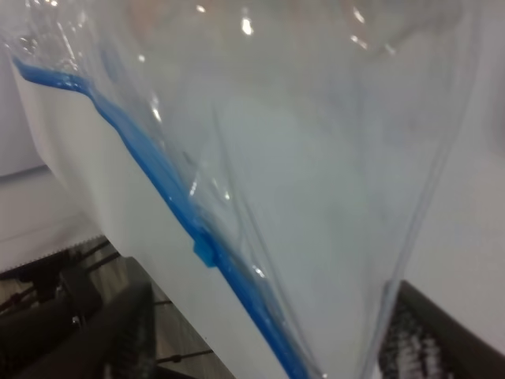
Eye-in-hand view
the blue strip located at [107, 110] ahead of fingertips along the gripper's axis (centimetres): 30.7
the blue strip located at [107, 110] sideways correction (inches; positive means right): -4.6
